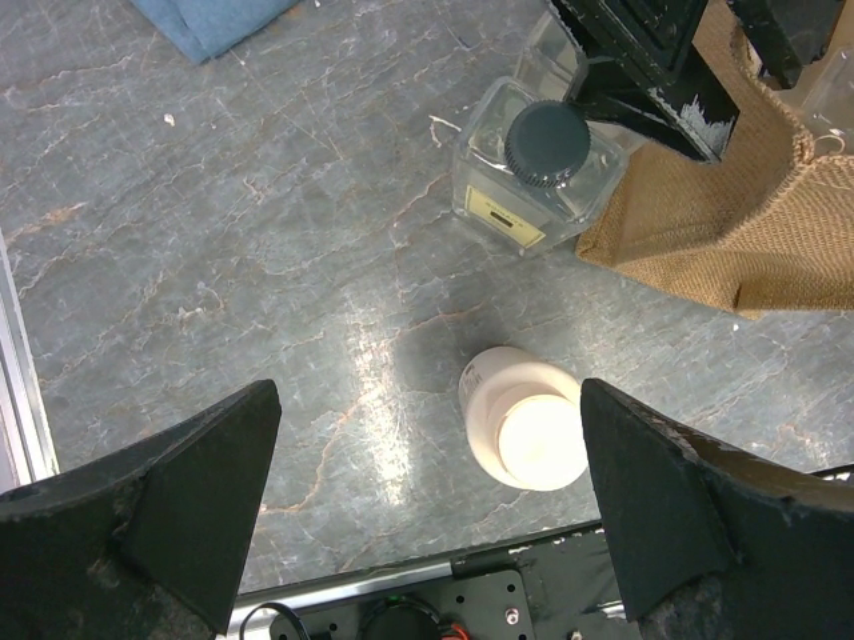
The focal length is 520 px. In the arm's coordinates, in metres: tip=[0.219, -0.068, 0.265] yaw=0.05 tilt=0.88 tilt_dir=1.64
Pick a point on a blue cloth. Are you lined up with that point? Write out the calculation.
Blue cloth: at (203, 27)
Where the gripper would land if it went straight down: (438, 345)
Offset right in the picture ≈ -0.169 m
Offset up in the picture ≈ 0.233 m
Picture right, in the arm's axes = (cos(yaw), sin(yaw)) = (cos(0.05), sin(0.05)) = (0.999, 0.050)
Picture up, in the arm's axes = (-sin(yaw), cos(yaw)) = (-0.050, 0.999)
Move = offset right · picture right + offset up · picture up = -0.169 · (0.999, 0.050) + 0.233 · (-0.050, 0.999) = (-0.180, 0.224) m
New position = tip + move = (0.219, -0.068) + (-0.180, 0.224) = (0.039, 0.156) m
Length of the move = √((-0.180)² + 0.224²) = 0.287 m
Lined up (within 0.02 m)? 0.287 ≥ 0.02, so no
